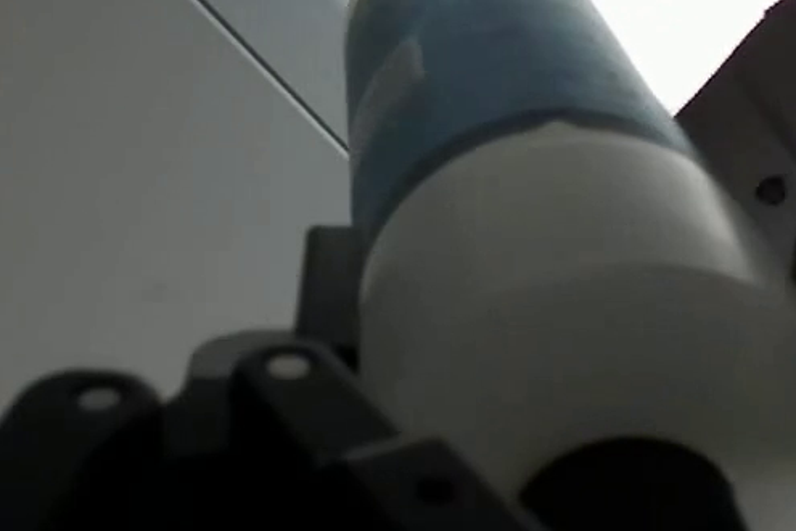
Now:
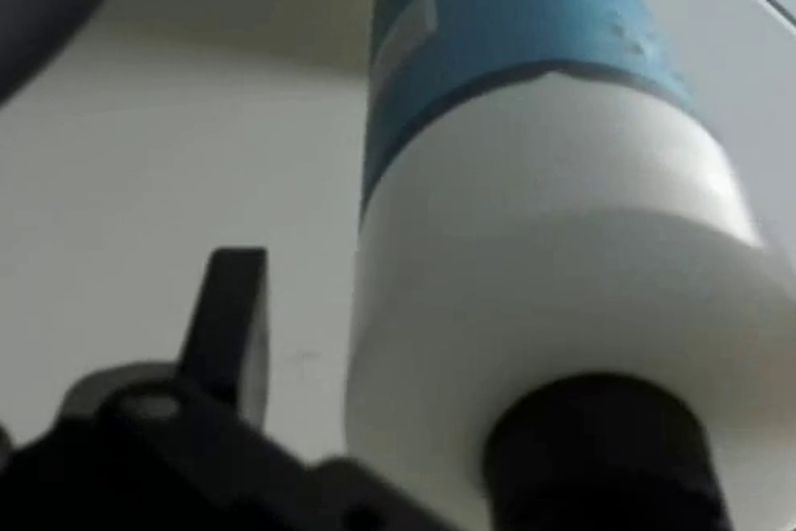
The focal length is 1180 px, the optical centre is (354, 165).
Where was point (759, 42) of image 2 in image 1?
[302, 127]
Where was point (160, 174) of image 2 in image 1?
out of view
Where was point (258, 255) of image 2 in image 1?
on the gripper
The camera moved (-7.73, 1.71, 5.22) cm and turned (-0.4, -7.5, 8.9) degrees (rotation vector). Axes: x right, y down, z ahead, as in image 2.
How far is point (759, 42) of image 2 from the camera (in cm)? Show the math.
Match in image 1: (302, 127)
Lens distortion: small
With the camera's turn undone = (302, 127) rotated by (0.4, 7.5, -8.9) degrees = (450, 115)
Shift in x = 450 - 759 = -309 px
Pixels from centre = 450 - 354 = 96 px
Depth = (focal length · move right - pixels from centre · move ahead) / shift = (1180 · (-7.73) - 96 · 5.22) / (-309) = (-9121.4 - 501.12) / (-309) = -9622.52 / (-309) = 31.1 cm
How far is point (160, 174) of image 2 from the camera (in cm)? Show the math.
Match in image 1: out of view, so can't triangulate
Estimated depth ≈ 33.3 cm
